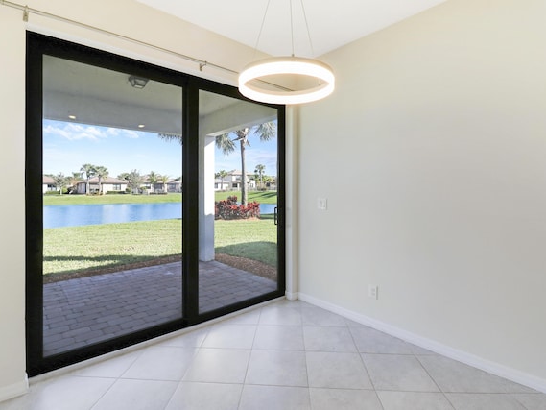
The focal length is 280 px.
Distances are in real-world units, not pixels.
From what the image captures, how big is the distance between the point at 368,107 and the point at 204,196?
1.87 metres

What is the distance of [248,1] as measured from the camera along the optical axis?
220 cm

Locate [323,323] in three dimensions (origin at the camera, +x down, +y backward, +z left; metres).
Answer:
(1.20, -2.81, -0.51)

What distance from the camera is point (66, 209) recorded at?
217 cm

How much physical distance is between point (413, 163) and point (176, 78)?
227 cm

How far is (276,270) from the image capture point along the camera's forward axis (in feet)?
11.5

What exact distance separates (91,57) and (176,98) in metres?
0.74

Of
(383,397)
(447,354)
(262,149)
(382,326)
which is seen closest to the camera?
(383,397)

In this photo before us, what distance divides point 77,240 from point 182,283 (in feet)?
3.28

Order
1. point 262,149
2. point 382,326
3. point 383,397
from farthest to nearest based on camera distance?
point 262,149, point 382,326, point 383,397

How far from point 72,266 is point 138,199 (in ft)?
2.86

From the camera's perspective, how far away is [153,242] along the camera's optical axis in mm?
3015

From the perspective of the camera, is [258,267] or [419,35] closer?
[419,35]

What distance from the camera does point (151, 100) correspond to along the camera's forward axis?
275 cm

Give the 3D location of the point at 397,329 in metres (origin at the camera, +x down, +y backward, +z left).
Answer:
(1.14, -2.56, -1.14)

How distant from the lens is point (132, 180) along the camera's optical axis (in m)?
2.63

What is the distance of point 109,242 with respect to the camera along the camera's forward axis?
2814 mm

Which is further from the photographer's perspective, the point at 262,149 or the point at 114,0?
the point at 262,149

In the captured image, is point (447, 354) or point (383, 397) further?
point (447, 354)

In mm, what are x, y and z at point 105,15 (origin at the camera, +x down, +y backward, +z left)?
(-1397, -2018, 1244)

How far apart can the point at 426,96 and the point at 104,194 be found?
2.93 metres

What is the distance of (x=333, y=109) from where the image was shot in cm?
303

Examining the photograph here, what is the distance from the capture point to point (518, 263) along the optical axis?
194 centimetres
